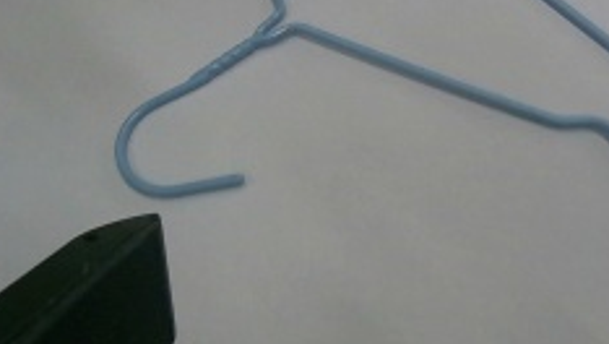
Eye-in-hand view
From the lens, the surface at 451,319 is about 0.204m away.
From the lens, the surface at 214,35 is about 0.275m away.
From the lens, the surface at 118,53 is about 0.277m away.
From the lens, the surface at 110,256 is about 0.080m away.
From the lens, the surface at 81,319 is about 0.071m away.
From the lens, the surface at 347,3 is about 0.273m away.
